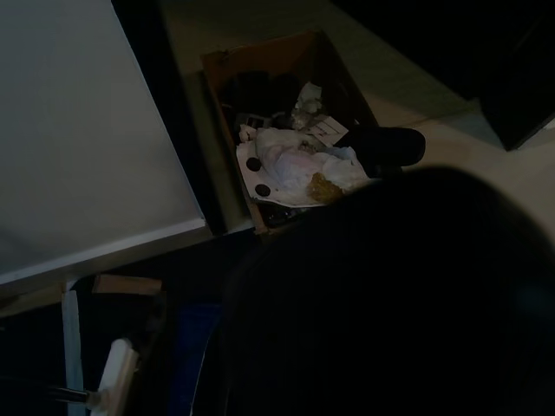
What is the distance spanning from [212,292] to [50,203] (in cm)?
36.2

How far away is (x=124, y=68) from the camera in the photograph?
341 mm

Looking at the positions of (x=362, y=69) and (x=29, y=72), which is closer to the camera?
(x=29, y=72)

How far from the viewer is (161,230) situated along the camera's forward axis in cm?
71.6

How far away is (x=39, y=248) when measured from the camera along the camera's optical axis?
61.7cm

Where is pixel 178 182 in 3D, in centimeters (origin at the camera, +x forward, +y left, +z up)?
(57.1, 15.7, 3.5)

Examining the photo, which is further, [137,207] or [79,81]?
[137,207]

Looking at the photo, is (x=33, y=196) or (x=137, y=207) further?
(x=137, y=207)

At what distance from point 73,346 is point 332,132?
68.4cm

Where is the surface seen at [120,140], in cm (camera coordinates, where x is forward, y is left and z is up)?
(43.4, 19.0, 7.8)

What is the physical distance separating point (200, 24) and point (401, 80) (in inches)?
24.78

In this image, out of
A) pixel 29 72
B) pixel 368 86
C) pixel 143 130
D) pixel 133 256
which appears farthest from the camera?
pixel 368 86

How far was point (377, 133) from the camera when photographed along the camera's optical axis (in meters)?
0.694

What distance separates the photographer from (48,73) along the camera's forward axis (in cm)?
32.0

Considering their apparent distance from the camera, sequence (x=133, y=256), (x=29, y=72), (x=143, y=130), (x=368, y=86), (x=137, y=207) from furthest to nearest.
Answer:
(x=368, y=86)
(x=133, y=256)
(x=137, y=207)
(x=143, y=130)
(x=29, y=72)

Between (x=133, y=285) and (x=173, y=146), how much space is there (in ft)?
1.352

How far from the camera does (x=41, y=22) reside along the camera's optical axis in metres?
0.278

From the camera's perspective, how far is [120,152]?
17.88 inches

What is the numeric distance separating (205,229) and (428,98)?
2.393 ft

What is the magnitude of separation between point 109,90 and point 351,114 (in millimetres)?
565

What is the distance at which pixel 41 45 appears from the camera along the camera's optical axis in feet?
0.964

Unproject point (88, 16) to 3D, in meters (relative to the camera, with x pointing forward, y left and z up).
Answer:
(0.285, 0.151, 0.152)

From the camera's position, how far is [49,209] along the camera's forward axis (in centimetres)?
51.9
